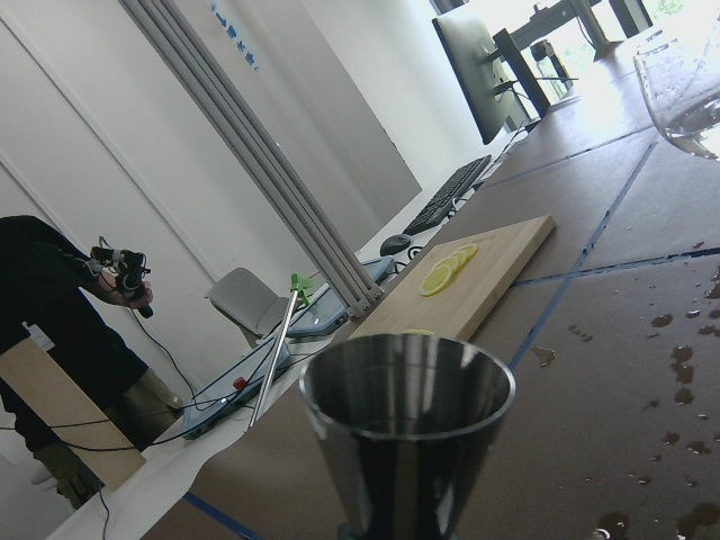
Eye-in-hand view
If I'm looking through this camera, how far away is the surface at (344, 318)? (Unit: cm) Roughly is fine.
124 cm.

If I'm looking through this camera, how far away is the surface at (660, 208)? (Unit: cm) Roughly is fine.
60 cm.

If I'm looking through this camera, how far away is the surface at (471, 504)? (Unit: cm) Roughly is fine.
39 cm.

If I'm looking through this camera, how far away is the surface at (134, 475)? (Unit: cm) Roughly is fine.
119 cm.

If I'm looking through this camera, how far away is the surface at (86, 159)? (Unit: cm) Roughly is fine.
246 cm.

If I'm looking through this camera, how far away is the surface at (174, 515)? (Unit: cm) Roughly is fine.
67 cm.

